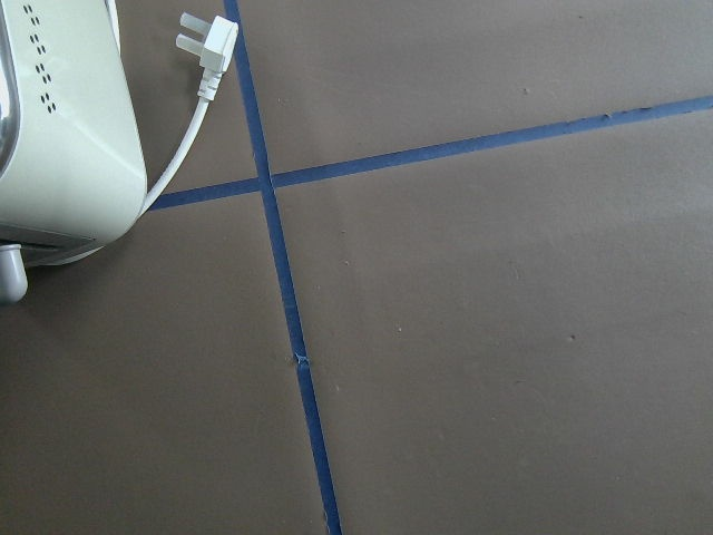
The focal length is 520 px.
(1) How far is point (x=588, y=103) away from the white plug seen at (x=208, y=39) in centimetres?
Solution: 28.1 centimeters
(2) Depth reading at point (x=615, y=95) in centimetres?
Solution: 39.5 centimeters
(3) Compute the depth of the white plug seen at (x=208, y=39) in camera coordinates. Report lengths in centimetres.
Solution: 34.7 centimeters
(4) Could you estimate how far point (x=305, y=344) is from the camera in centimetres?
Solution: 38.1 centimeters
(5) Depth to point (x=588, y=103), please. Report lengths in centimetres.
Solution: 39.4 centimeters
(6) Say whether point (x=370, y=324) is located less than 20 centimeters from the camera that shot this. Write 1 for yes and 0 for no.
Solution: 0
